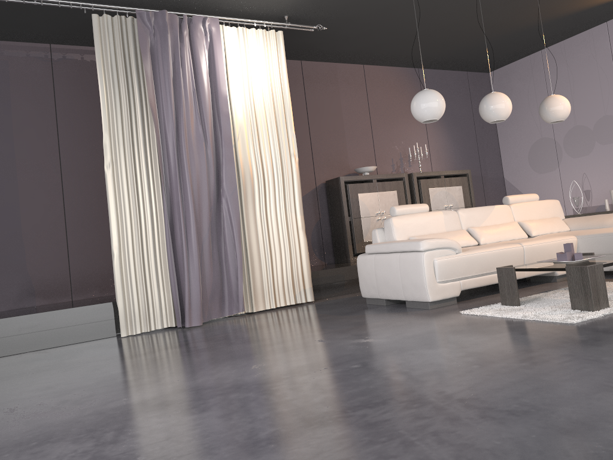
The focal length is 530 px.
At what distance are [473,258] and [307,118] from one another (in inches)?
134

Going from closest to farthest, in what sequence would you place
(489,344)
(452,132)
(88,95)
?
(489,344)
(88,95)
(452,132)

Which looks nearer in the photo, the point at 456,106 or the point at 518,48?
the point at 518,48

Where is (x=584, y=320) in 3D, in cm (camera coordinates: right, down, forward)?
(156, 66, 298)

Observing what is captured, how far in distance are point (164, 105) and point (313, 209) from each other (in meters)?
2.68

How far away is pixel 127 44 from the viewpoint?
4804 mm

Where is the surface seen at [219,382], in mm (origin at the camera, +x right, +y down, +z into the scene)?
(-421, 864, 2566)

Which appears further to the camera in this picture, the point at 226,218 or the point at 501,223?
the point at 501,223

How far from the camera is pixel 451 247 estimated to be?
163 inches

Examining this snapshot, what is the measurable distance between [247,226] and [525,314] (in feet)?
8.81

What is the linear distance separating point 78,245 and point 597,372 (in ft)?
16.1

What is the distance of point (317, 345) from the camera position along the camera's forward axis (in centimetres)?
317

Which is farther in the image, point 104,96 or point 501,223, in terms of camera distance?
point 501,223

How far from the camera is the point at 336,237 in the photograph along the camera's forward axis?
680cm

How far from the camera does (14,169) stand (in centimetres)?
529

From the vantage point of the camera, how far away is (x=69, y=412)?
2338 mm

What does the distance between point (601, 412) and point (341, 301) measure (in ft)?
11.9

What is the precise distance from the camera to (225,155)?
4966mm

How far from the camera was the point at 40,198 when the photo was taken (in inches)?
212

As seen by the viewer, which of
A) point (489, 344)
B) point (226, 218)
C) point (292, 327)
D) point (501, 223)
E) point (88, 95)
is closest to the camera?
point (489, 344)

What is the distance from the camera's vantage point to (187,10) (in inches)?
204

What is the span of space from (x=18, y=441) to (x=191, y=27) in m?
3.90

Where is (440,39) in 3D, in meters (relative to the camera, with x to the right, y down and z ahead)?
(1.73, -2.12, 6.85)
